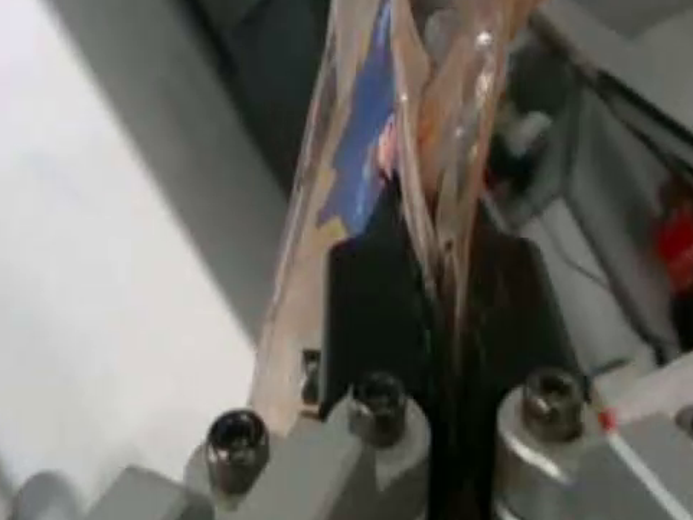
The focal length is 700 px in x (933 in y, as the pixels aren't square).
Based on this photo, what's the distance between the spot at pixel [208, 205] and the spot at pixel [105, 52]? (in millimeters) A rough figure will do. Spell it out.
one hundred ninety-seven millimetres
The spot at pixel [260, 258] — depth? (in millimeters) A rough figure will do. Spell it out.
nine hundred eighty-nine millimetres
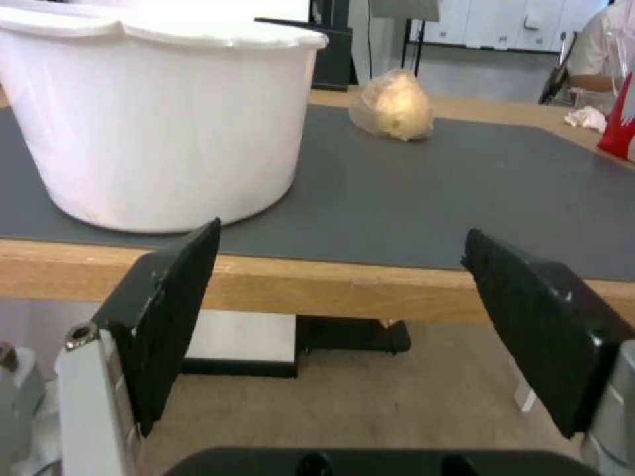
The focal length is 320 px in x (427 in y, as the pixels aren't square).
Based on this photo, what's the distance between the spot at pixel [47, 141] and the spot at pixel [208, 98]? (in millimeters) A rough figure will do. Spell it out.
ninety-seven millimetres
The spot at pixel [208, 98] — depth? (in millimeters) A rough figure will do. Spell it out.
one hundred seventy-one millimetres
